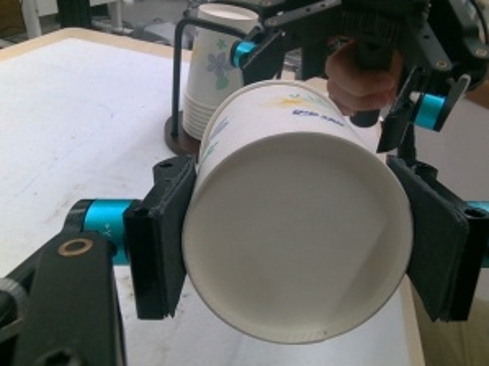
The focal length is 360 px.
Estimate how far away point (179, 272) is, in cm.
8.7
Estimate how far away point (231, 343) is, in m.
0.207
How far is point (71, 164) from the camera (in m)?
0.318
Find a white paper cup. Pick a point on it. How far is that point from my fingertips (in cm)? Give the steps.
Where the fingertips would meet: at (288, 201), depth ≈ 11.4 cm
White paper cup: at (298, 224), depth ≈ 8.4 cm
Forward = object depth - fingertip depth = 8.4 - 11.4 = -3.0 cm
Right of the fingertips ≈ 0.0 cm
Down from the fingertips ≈ 0.4 cm
Total distance = √(forward² + right² + down²) = √((-3.0)² + 0.0² + 0.4²) = 3.0 cm
